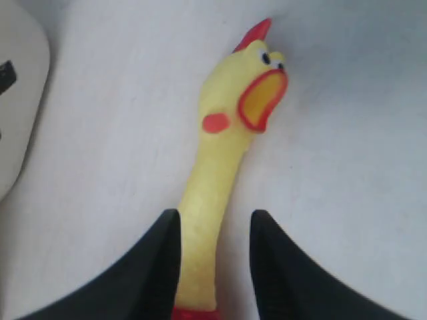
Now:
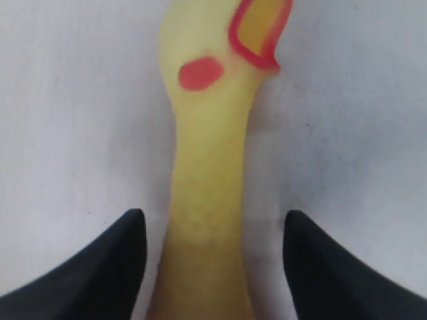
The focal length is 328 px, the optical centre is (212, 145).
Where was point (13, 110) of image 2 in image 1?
[99, 116]
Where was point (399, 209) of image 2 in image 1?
[342, 241]
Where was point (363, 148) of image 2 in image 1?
[326, 192]
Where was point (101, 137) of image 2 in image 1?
[151, 146]
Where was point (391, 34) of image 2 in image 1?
[367, 114]
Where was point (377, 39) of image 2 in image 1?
[355, 115]
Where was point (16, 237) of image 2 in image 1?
[86, 200]
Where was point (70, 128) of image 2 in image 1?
[133, 136]
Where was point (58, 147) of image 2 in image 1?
[123, 147]
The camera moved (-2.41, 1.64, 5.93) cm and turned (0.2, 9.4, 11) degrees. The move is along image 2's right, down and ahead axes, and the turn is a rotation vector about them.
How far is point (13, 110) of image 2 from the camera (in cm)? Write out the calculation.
Match in image 1: (99, 116)
Lens distortion: small
Without the rotation = (99, 116) rotated by (-0.2, -9.4, -11) degrees = (31, 144)
Shift in y = 144 - 110 = 34 px
Pixels from centre = 144 - 145 = -1 px
Depth = (focal length · move down - pixels from centre · move ahead) / shift = (328 · 1.64 - (-1) · 5.93) / 34 = (537.92 - (-5.93)) / 34 = 543.85 / 34 = 16.0 cm
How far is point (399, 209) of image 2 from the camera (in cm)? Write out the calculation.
Match in image 1: (342, 241)
Lens distortion: small
Without the rotation = (342, 241) rotated by (-0.2, -9.4, -11) degrees = (298, 217)
Shift in x = 298 - 399 = -101 px
Pixels from centre = 298 - 212 = 86 px
Depth = (focal length · move right - pixels from centre · move ahead) / shift = (328 · (-2.41) - 86 · 5.93) / (-101) = (-790.48 - 509.98) / (-101) = -1300.46 / (-101) = 12.9 cm
